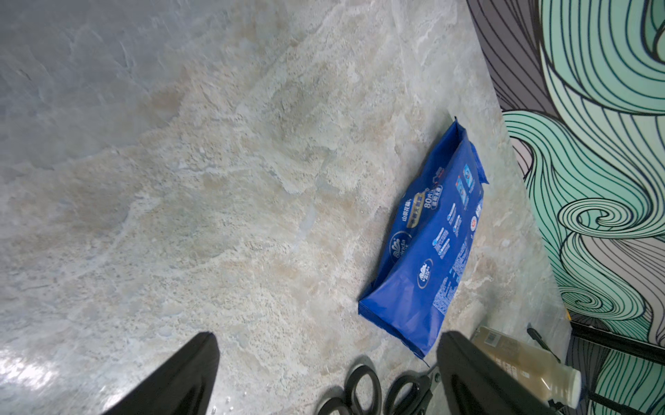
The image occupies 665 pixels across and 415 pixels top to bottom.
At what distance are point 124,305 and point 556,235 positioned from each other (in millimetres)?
760

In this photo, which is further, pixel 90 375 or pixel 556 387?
pixel 556 387

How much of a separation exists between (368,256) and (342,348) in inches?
3.17

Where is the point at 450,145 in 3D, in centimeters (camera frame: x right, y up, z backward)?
(14.1, 7.2, -26.8)

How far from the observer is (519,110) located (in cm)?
39.3

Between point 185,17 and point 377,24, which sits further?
point 377,24

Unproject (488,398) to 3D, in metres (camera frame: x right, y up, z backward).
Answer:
(0.046, -0.051, -0.067)

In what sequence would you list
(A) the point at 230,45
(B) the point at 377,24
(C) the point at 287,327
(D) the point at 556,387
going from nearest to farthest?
(A) the point at 230,45
(C) the point at 287,327
(B) the point at 377,24
(D) the point at 556,387

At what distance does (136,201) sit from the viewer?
0.126 meters

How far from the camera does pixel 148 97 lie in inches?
5.01

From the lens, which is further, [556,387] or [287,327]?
[556,387]

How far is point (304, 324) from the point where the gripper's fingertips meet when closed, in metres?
0.099

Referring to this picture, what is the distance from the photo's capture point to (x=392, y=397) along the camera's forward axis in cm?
24.2

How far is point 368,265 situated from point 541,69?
1.258 feet

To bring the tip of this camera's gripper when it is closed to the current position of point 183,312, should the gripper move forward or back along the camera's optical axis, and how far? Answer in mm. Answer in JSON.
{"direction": "forward", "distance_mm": 44}

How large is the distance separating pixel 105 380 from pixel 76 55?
153 millimetres

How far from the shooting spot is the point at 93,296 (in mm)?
118

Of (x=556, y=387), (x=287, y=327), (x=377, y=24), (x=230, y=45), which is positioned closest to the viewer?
(x=230, y=45)

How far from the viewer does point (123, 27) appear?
4.75 inches

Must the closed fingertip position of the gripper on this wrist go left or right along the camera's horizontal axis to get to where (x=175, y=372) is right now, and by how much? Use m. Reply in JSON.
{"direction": "left", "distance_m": 0.047}

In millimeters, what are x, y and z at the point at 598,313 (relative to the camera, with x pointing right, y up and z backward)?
(755, -266, -649)

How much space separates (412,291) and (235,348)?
156mm

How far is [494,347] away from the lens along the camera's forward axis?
319 millimetres

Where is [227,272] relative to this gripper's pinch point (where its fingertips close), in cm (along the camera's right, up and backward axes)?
(-6.6, 1.3, -5.8)

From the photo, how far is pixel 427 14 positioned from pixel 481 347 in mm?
405

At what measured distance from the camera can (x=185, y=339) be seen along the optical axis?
5.54 inches

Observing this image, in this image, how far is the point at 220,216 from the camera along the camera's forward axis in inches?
5.89
